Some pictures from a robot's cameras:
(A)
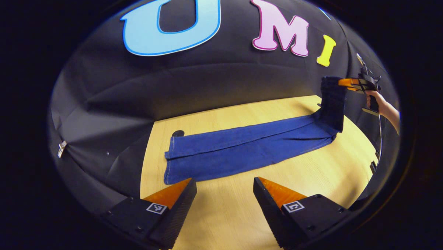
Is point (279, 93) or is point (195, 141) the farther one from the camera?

point (279, 93)

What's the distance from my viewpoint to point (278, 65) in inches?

15.3

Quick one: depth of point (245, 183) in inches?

10.5

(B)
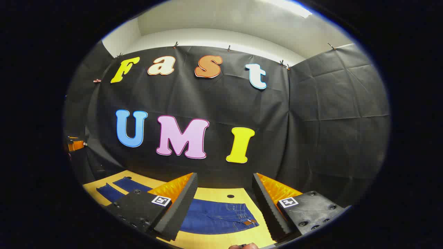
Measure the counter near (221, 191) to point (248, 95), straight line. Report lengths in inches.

34.6

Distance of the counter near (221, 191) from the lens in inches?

27.6

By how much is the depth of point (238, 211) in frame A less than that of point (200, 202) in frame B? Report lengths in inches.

12.4

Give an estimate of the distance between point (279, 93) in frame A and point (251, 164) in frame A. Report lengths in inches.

17.5

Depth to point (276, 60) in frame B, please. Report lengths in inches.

42.4

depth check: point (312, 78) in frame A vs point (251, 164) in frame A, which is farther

point (312, 78) in frame A

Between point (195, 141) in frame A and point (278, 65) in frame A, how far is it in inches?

18.6

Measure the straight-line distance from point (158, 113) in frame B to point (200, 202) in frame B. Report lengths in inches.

29.4

